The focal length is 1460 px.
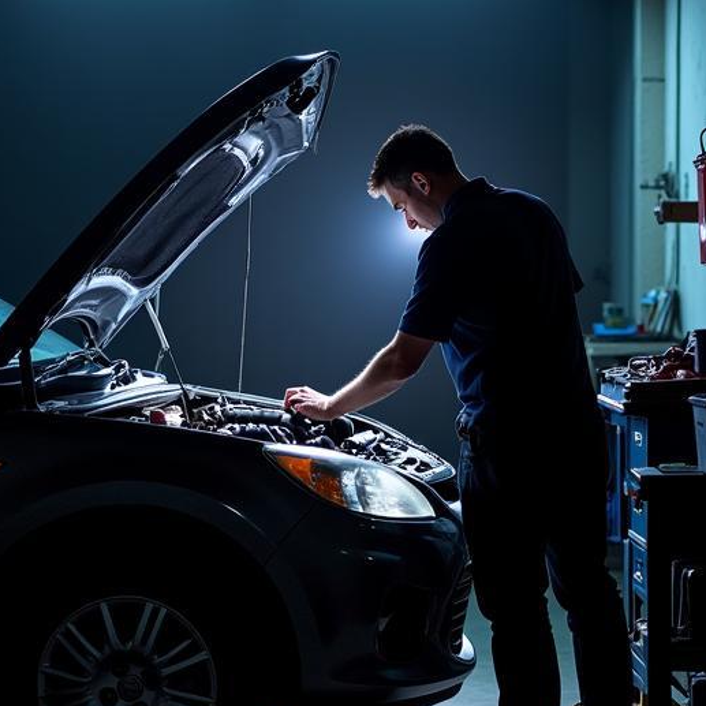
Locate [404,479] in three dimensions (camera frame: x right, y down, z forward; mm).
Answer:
(135, 332, 3831)

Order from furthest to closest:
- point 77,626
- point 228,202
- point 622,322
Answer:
point 622,322, point 228,202, point 77,626

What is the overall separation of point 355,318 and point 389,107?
1452mm

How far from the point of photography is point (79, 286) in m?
3.68

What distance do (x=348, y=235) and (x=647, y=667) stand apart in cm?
651

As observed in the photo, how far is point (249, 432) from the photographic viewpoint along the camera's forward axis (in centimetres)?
414

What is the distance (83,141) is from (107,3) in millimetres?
950

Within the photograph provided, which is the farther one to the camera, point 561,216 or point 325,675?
point 561,216

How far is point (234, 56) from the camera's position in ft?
32.4

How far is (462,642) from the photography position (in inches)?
153

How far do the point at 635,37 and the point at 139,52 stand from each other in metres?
3.29

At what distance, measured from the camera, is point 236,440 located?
358cm

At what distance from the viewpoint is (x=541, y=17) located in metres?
9.90

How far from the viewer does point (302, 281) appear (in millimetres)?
9839

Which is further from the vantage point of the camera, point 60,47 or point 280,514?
point 60,47

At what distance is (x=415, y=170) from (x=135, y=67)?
6.13 meters

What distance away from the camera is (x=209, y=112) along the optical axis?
11.7 ft

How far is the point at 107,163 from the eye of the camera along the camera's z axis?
32.3 ft

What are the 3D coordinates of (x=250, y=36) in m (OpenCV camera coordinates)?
(-0.69, -2.15, 9.84)

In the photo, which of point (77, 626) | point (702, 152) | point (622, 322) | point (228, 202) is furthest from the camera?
point (622, 322)

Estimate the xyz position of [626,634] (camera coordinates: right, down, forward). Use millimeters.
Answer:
(730, 752, 3937)

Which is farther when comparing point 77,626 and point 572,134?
point 572,134

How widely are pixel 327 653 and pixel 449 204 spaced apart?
1.29 metres
